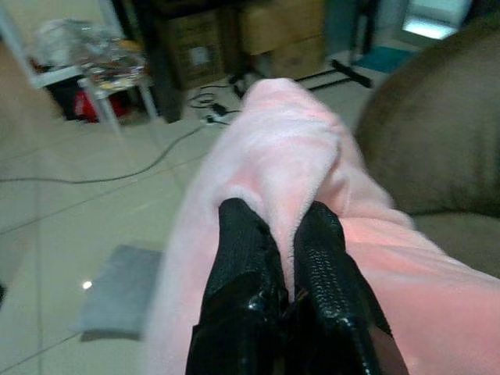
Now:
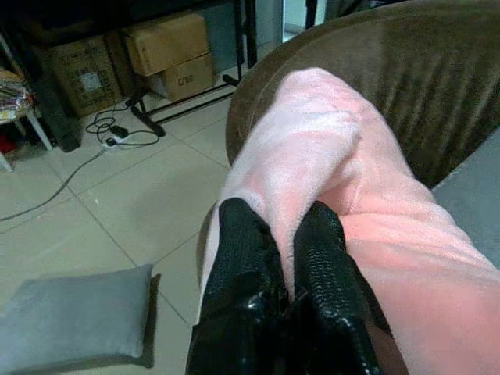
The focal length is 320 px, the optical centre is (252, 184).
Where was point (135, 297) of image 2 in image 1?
hidden
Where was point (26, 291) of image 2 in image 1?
[121, 257]
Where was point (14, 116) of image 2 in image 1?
[130, 84]
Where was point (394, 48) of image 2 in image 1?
out of view
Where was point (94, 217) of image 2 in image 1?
[186, 193]
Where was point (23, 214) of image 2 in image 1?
[125, 178]
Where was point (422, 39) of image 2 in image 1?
out of view
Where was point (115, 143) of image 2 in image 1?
[213, 120]
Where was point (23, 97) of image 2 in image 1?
[141, 66]
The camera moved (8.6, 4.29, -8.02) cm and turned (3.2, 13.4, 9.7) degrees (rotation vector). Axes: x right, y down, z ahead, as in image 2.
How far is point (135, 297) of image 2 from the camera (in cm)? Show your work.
In image 1: hidden, so can't triangulate
Depth by eye ≈ 89.2 cm
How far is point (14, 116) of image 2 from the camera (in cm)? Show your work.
In image 1: (130, 84)
Lens distortion: small
Without the rotation = (130, 84) rotated by (-3.2, -13.4, -9.7) degrees = (21, 122)
Shift in x = 21 − 14 = 7 px, too small to triangulate
Depth by eye ≈ 140.4 cm
